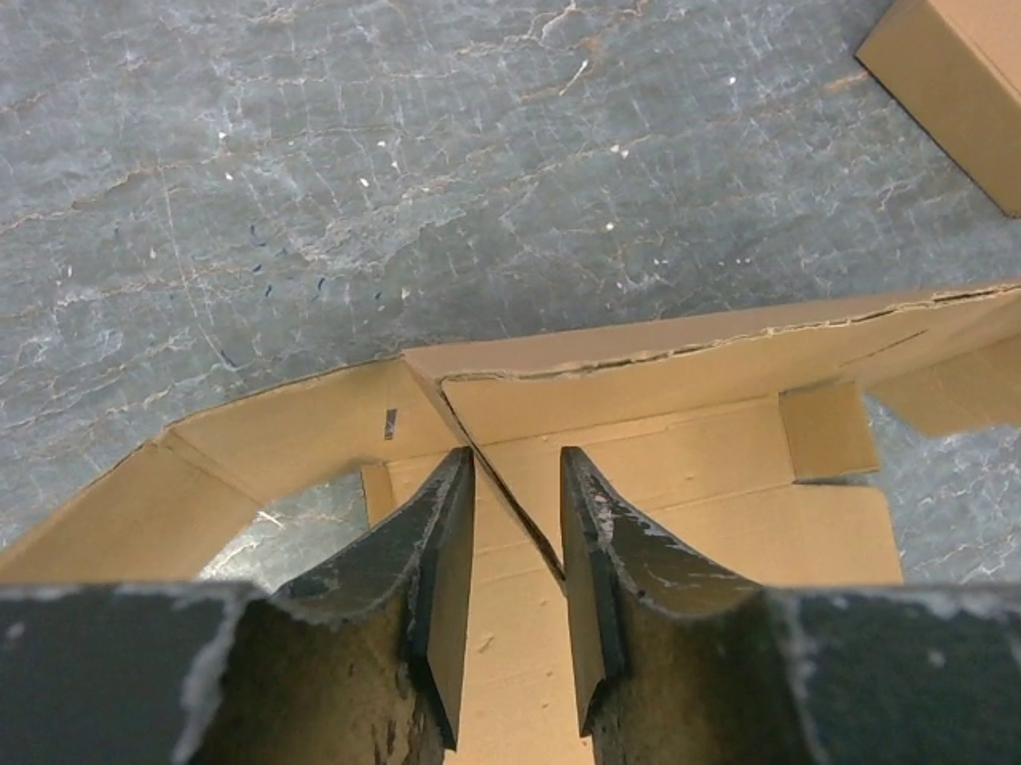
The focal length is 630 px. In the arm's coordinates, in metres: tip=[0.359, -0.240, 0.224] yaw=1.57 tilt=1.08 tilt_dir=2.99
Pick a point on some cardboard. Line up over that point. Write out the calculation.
Cardboard: at (710, 418)
Where the gripper would land: (416, 480)
Gap right in the image ≈ 0.180 m
Gap up in the image ≈ 0.037 m
Image right, in the arm's axes = (cos(yaw), sin(yaw)) = (cos(1.57), sin(1.57)) = (0.001, 1.000)
Image up, in the arm's axes = (-sin(yaw), cos(yaw)) = (-1.000, 0.001)
Move = gap right × image right + gap up × image up = 0.180 × (0.001, 1.000) + 0.037 × (-1.000, 0.001) = (-0.037, 0.180) m
Target = tip + move = (0.359, -0.240) + (-0.037, 0.180) = (0.322, -0.060) m
Distance to move = √((-0.037)² + 0.180²) = 0.184 m
Already lined up (within 0.02 m)? 0.184 ≥ 0.02, so no
